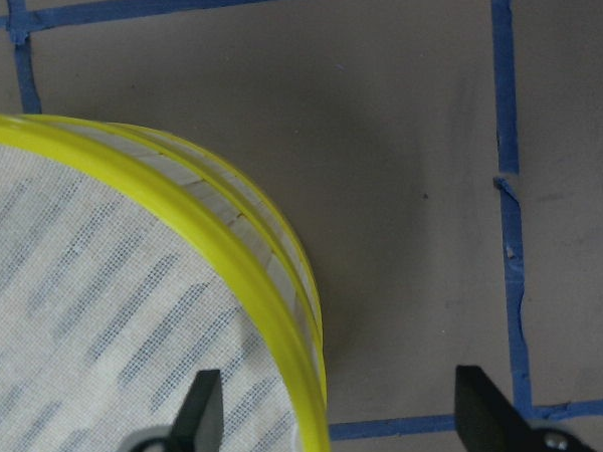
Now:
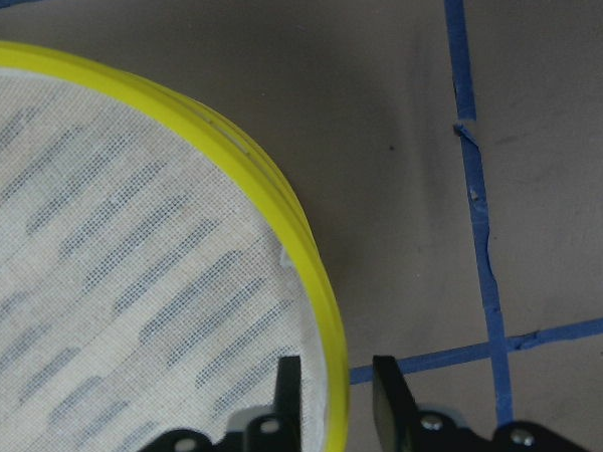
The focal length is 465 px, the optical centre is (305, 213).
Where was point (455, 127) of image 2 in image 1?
[495, 179]
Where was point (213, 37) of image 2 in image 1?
[250, 71]
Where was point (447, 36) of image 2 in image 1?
[494, 85]
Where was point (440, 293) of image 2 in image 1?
[465, 353]
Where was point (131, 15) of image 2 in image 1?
[169, 44]
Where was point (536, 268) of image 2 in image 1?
[572, 336]
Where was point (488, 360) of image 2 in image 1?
hidden
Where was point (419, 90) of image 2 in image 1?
[459, 139]
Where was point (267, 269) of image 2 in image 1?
hidden
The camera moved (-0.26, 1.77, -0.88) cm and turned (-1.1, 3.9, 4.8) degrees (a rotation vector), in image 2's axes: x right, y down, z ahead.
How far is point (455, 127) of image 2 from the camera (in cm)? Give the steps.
Same point in image 1: (495, 179)
Lens distortion: small
Corrected for the turn = (495, 179) rotated by (1.1, -3.9, -4.8) degrees = (456, 157)
Shift in y = 157 - 127 = 30 px
Pixels from centre = 157 - 213 = -56 px
Depth = (focal length * move down - pixels from centre * move ahead) / shift = (465 * 1.77 - (-56) * (-0.88)) / 30 = (823.05 - 49.28) / 30 = 773.77 / 30 = 25.8 cm
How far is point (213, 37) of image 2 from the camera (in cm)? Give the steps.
Same point in image 1: (250, 71)
Lens distortion: small
Corrected for the turn = (250, 71) rotated by (1.1, -3.9, -4.8) degrees = (205, 66)
Shift in y = 66 - 37 = 29 px
Pixels from centre = 66 - 213 = -147 px
Depth = (focal length * move down - pixels from centre * move ahead) / shift = (465 * 1.77 - (-147) * (-0.88)) / 29 = (823.05 - 129.36) / 29 = 693.69 / 29 = 23.9 cm
